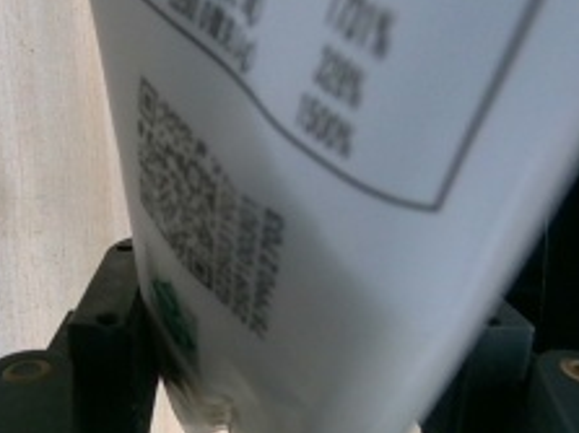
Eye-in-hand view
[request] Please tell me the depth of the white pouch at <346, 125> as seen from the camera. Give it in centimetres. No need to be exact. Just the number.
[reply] 5
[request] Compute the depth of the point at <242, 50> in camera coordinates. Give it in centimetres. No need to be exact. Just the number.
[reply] 5
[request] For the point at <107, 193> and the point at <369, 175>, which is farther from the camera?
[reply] point at <107, 193>
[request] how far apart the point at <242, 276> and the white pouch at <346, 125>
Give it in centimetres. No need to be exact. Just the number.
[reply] 2
